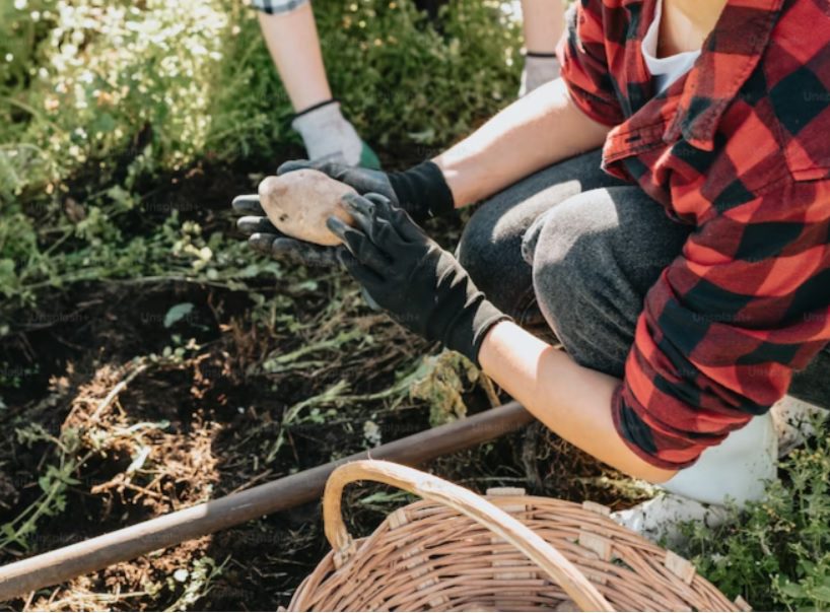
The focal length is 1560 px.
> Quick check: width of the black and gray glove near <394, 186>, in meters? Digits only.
0.1
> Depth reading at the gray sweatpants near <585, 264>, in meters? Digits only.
1.5
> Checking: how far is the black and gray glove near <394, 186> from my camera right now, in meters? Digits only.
1.7
